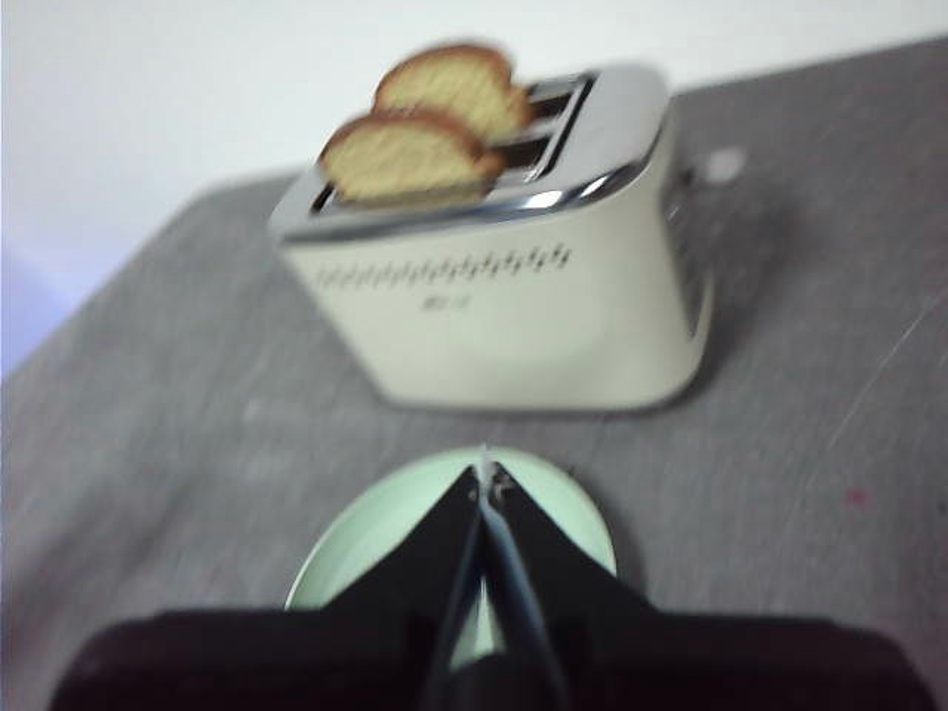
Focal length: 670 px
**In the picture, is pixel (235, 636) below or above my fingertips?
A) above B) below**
B

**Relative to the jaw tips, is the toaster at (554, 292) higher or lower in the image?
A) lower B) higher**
B

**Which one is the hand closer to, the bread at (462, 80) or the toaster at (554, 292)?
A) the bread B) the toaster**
B

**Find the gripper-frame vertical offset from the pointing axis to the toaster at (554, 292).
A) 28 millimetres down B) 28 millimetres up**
A

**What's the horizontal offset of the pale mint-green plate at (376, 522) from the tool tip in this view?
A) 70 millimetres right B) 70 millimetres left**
B

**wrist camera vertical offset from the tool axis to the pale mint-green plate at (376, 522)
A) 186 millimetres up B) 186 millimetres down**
B

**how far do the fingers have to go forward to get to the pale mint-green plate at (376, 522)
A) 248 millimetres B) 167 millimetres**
A

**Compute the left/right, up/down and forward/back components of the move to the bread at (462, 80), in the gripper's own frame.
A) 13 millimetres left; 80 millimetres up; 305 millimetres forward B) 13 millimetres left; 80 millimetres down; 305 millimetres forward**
A

